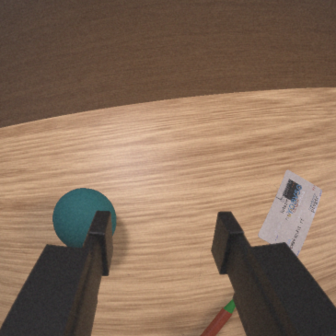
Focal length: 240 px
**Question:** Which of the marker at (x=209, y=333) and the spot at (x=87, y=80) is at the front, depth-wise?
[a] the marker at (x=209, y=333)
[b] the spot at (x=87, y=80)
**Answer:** a

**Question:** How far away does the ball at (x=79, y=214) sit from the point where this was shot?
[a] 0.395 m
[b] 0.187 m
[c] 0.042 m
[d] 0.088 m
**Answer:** b

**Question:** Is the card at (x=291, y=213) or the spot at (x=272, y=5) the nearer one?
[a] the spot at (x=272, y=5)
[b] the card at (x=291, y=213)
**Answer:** b

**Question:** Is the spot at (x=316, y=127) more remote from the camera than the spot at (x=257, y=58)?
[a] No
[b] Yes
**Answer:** a

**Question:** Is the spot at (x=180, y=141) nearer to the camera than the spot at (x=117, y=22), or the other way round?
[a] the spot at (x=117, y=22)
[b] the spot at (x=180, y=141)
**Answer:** b

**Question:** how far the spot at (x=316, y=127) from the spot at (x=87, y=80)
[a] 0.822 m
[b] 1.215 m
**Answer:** b

